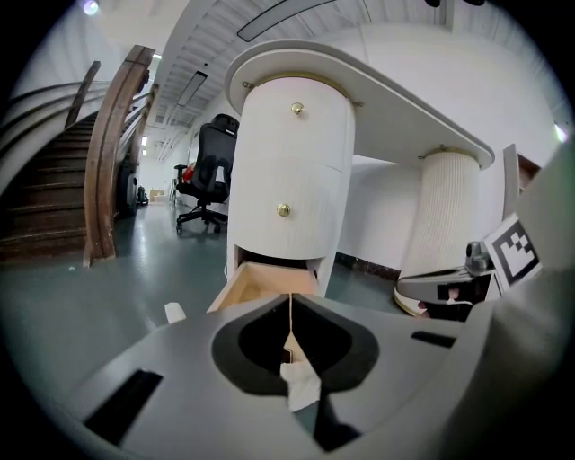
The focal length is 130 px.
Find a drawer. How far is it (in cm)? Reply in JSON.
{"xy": [264, 182], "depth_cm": 27.8}
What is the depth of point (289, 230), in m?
0.29
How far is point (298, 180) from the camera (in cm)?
27.2
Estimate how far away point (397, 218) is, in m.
0.67
